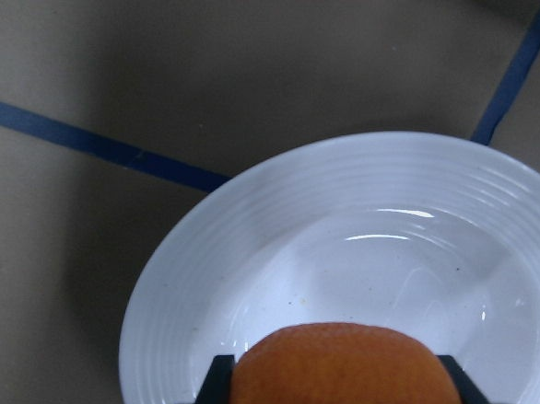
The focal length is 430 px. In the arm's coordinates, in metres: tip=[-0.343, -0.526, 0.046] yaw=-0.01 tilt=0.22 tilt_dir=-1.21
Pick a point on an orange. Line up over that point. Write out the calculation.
Orange: at (316, 382)
Going straight down, the gripper lands at: (315, 311)
Offset right in the picture ≈ -0.008 m
Offset up in the picture ≈ 0.016 m (measured in the arm's xy plane; from this camera angle, the point appears below the landing spot)
Picture right, in the arm's axes = (cos(yaw), sin(yaw)) = (cos(-0.01), sin(-0.01)) = (1.000, -0.010)
Picture up, in the arm's axes = (-sin(yaw), cos(yaw)) = (0.010, 1.000)
Move = offset right * picture right + offset up * picture up = -0.008 * (1.000, -0.010) + 0.016 * (0.010, 1.000) = (-0.008, 0.016) m
New position = tip + move = (-0.343, -0.526) + (-0.008, 0.016) = (-0.351, -0.510) m
Distance to move = sqrt((-0.008)^2 + 0.016^2) = 0.018 m
Lined up already (within 0.02 m)? 0.018 < 0.02, so yes
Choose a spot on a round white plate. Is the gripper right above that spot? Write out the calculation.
Round white plate: at (428, 236)
Going straight down, the gripper lands at: (315, 311)
Offset right in the picture ≈ 0.050 m
Offset up in the picture ≈ 0.038 m
Picture right, in the arm's axes = (cos(yaw), sin(yaw)) = (cos(-0.01), sin(-0.01)) = (1.000, -0.010)
Picture up, in the arm's axes = (-sin(yaw), cos(yaw)) = (0.010, 1.000)
Move = offset right * picture right + offset up * picture up = 0.050 * (1.000, -0.010) + 0.038 * (0.010, 1.000) = (0.050, 0.037) m
New position = tip + move = (-0.343, -0.526) + (0.050, 0.037) = (-0.293, -0.489) m
Distance to move = sqrt(0.050^2 + 0.037^2) = 0.062 m
Lined up (within 0.02 m)? 0.062 >= 0.02, so no
